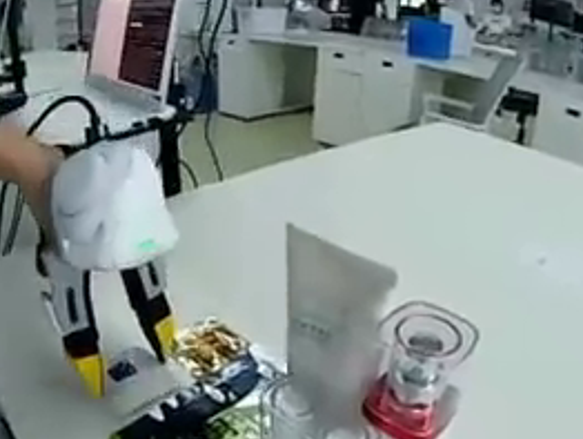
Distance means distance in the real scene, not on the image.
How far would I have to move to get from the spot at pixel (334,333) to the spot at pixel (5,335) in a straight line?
37.6 cm
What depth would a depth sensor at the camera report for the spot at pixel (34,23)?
436.7 cm
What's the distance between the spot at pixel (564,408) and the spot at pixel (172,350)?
35.4 cm
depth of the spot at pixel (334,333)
20.9 cm
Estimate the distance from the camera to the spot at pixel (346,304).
20.1 cm
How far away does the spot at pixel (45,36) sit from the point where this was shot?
449.3 cm
